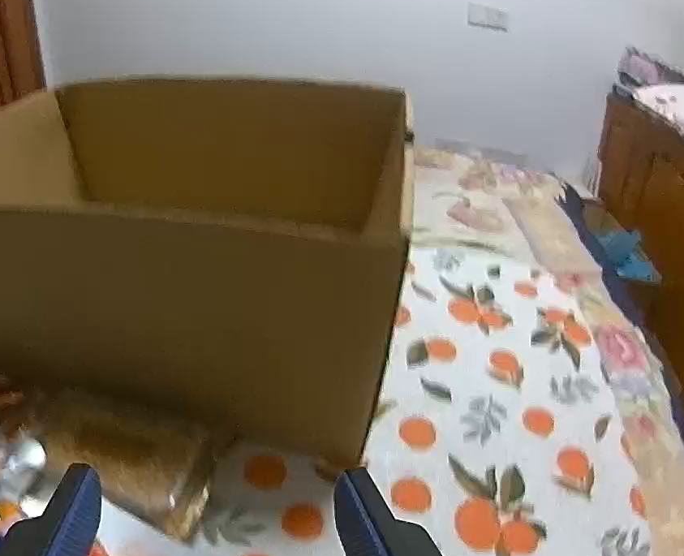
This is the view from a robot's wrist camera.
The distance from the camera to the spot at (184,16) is 1.817 metres.
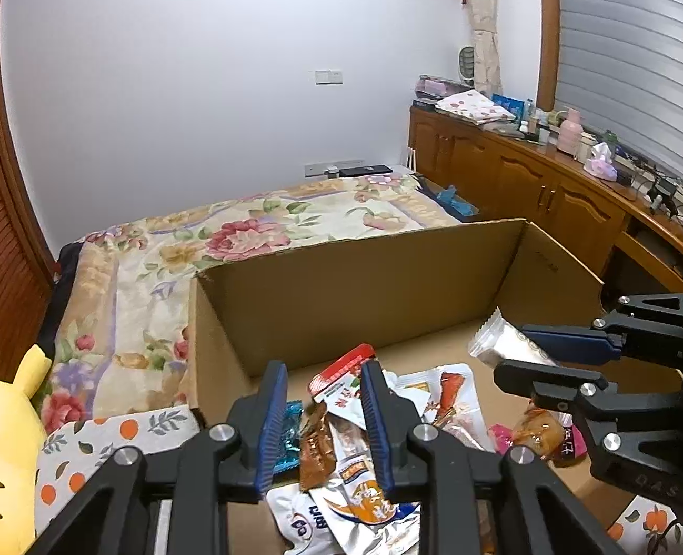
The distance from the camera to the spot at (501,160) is 1.412 metres.
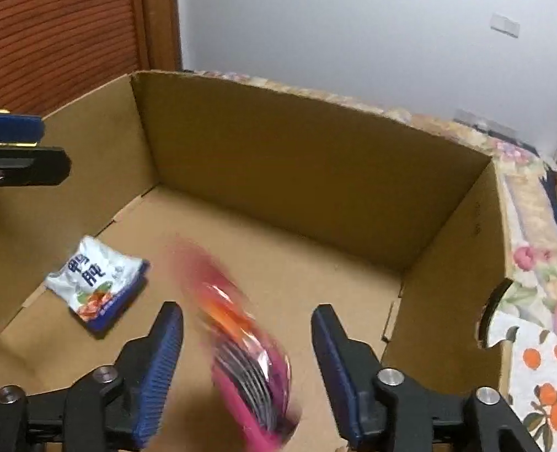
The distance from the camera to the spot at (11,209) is 0.193 metres.
